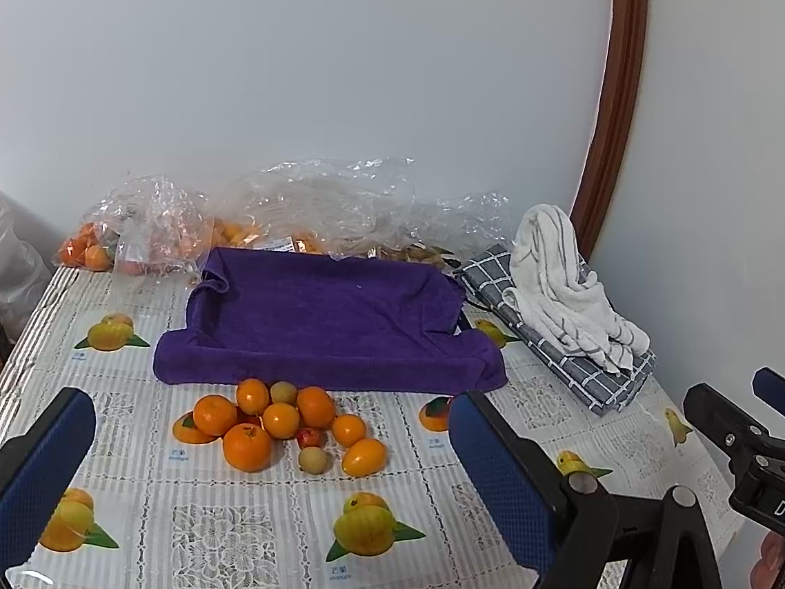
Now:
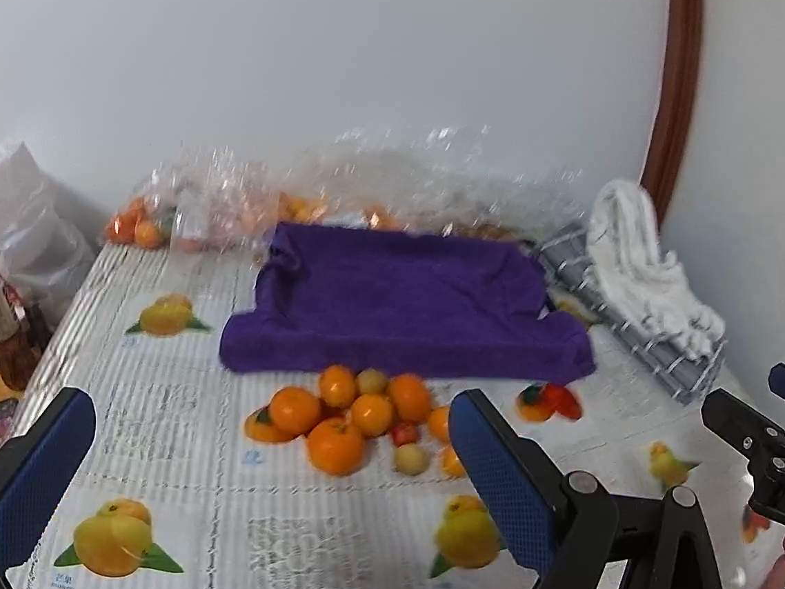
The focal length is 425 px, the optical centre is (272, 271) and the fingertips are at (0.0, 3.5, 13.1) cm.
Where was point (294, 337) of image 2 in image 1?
[217, 353]
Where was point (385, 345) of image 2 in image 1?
[300, 361]
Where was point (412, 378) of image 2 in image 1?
[317, 390]
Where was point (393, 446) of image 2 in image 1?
[299, 448]
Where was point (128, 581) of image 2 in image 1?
[74, 555]
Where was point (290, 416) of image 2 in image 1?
[209, 421]
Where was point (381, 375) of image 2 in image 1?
[292, 387]
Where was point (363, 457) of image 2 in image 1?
[272, 457]
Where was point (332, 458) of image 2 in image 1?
[243, 457]
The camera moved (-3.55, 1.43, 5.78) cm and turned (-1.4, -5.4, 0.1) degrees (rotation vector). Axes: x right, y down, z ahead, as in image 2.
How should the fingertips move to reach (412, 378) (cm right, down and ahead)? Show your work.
In image 1: (317, 390)
Lens distortion: too large to triangulate
Estimated depth ≈ 32.2 cm
Right of the camera ≈ 11.2 cm
Down from the camera ≈ 8.6 cm
From the fingertips = (right, down, depth) − fingertips = (11.2, 8.6, 32.2) − (0.0, 3.5, 13.1) = (11.2, 5.1, 19.1) cm
Between the fingers? no
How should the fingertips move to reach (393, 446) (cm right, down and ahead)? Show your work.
In image 1: (299, 448)
Lens distortion: too large to triangulate
Estimated depth ≈ 30.7 cm
Right of the camera ≈ 9.6 cm
Down from the camera ≈ 13.9 cm
From the fingertips = (right, down, depth) − fingertips = (9.6, 13.9, 30.7) − (0.0, 3.5, 13.1) = (9.6, 10.4, 17.6) cm
Between the fingers? no
